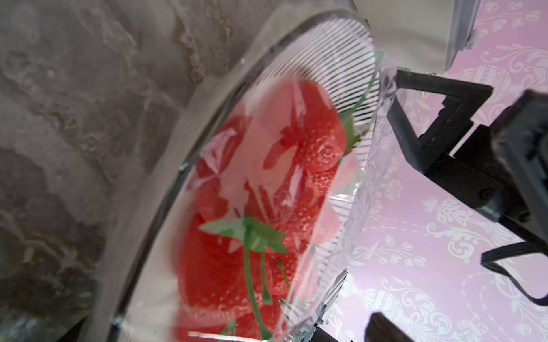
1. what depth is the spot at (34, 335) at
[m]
Along the camera's viewing axis, the spot at (34, 335) is 0.076 m out.
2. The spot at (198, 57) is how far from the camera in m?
In this image, the depth of the spot at (198, 57) is roughly 0.097 m.
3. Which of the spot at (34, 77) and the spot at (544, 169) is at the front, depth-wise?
Measured from the camera, the closer of the spot at (34, 77) and the spot at (544, 169) is the spot at (34, 77).
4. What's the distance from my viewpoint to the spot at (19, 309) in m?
Along the camera's viewing axis, the spot at (19, 309) is 0.069 m out.
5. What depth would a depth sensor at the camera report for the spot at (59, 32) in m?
The estimated depth of the spot at (59, 32) from the camera is 0.058 m.
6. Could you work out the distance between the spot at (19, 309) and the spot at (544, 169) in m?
The distance separating the spot at (19, 309) and the spot at (544, 169) is roughly 0.179 m.
